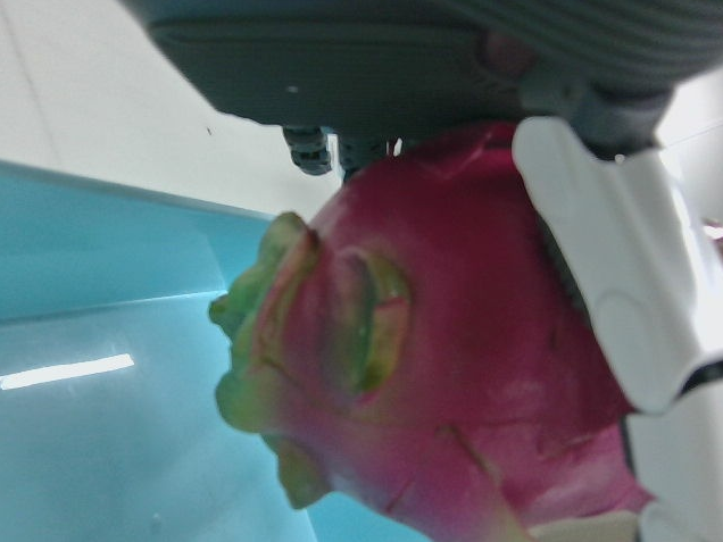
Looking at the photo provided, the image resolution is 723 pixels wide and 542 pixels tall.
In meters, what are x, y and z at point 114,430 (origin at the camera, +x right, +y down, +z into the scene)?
(-0.116, 0.075, 0.248)

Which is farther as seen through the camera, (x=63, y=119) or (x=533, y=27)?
(x=63, y=119)

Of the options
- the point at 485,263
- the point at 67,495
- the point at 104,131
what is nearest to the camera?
the point at 485,263

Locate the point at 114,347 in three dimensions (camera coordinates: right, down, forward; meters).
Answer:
(-0.125, 0.038, 0.265)

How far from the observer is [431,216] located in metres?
0.089

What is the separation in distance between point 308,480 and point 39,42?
321mm

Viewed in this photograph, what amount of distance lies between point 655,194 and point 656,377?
2.4 centimetres

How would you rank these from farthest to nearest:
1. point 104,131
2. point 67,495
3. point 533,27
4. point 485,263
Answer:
point 104,131, point 67,495, point 485,263, point 533,27

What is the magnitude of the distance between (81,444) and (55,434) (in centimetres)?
1.3

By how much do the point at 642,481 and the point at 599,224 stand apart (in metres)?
0.037

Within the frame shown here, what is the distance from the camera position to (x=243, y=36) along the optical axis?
8.1cm

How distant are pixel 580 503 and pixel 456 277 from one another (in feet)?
0.149

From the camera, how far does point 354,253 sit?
0.093 metres

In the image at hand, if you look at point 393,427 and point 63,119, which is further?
point 63,119

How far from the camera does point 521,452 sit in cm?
8.5

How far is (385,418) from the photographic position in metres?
0.087

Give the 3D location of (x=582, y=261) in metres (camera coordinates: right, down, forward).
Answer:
(0.033, -0.001, 0.077)

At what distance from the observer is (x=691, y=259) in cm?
6.8

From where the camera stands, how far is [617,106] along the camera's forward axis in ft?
0.228

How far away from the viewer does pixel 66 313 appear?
0.810ft

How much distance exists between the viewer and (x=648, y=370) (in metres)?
0.069

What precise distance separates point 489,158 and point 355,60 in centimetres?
2.8

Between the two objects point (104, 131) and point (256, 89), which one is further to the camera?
point (104, 131)
